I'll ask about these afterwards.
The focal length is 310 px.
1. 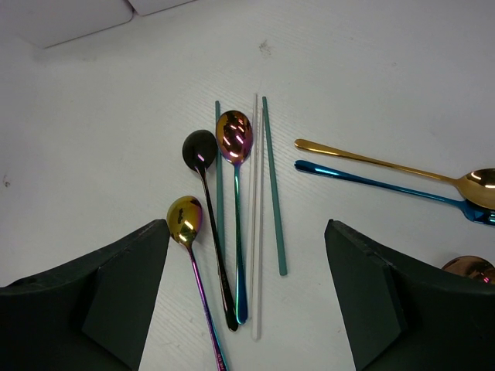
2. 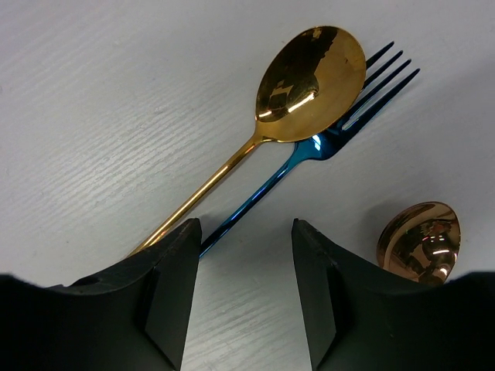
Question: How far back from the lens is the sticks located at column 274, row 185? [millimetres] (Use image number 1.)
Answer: 308

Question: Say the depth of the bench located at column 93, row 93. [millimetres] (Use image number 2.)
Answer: 151

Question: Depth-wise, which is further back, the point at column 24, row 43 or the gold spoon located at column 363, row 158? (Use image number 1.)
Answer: point at column 24, row 43

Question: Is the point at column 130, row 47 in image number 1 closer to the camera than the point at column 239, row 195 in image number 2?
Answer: no

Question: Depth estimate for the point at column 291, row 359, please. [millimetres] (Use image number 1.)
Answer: 271

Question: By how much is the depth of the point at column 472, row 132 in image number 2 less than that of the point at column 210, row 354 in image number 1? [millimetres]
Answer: 142

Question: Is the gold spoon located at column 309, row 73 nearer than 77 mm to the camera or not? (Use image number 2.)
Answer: no

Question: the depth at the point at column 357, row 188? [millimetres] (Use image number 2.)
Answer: 147

